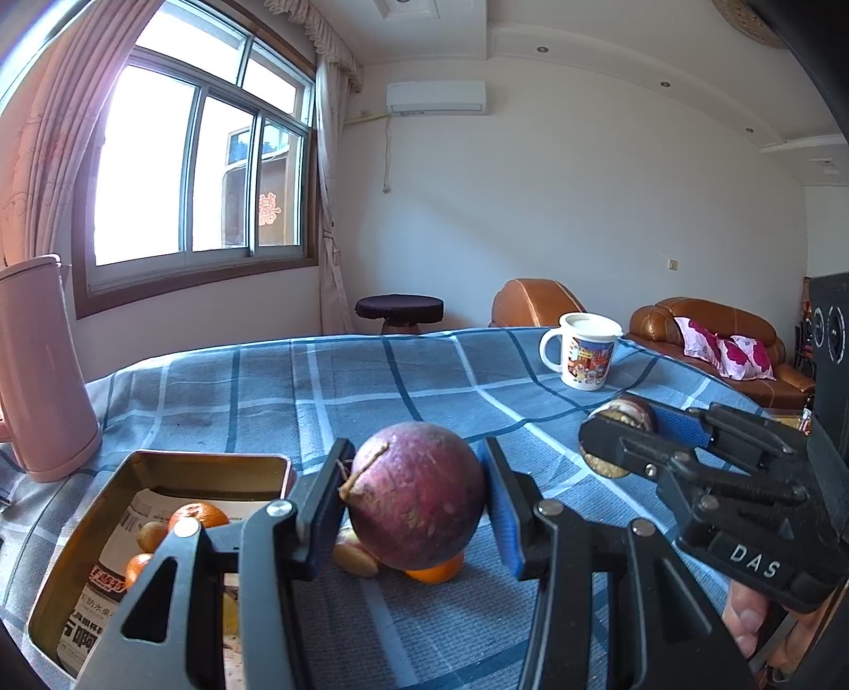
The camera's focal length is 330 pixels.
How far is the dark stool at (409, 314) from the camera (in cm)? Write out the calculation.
Physical span ≈ 56.6 cm
Edges: (357, 314), (443, 314)
Span in the image = 443 − 357 = 86 px
Distance = focal length × physical span ÷ span in the image = 330 × 56.6 ÷ 86 = 217.2 cm
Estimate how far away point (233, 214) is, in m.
1.431
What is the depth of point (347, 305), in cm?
254.5
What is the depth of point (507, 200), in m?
2.171
